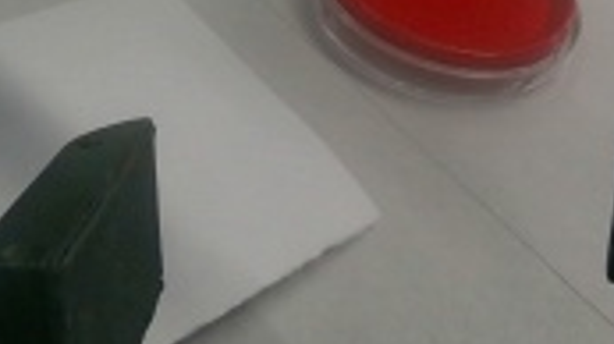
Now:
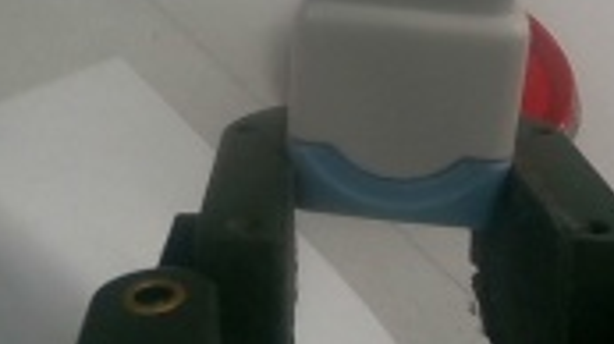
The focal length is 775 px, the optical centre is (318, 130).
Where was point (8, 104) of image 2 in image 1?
[60, 9]
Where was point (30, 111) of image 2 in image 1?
[77, 15]
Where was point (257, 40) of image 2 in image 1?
out of view
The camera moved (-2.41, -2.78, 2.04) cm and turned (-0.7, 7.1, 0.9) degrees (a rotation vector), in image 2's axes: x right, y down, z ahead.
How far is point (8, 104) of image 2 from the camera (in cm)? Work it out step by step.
Match in image 1: (60, 9)
Lens distortion: small
With the camera's turn undone = (60, 9) rotated by (0.7, -7.1, -0.9) degrees = (-55, -2)
Shift in y = -2 - 104 = -106 px
Pixels from centre = -2 - 130 = -132 px
Depth = (focal length × move down - pixels from centre × move ahead) / shift = (775 × (-2.78) - (-132) × 2.04) / (-106) = (-2154.5 - (-269.28)) / (-106) = -1885.22 / (-106) = 17.8 cm
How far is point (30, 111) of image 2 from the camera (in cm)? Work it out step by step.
Match in image 1: (77, 15)
Lens distortion: small
With the camera's turn undone = (77, 15) rotated by (0.7, -7.1, -0.9) degrees = (-36, 4)
Shift in y = 4 - 111 = -107 px
Pixels from centre = 4 - 130 = -126 px
Depth = (focal length × move down - pixels from centre × move ahead) / shift = (775 × (-2.78) - (-126) × 2.04) / (-107) = (-2154.5 - (-257.04)) / (-107) = -1897.46 / (-107) = 17.7 cm
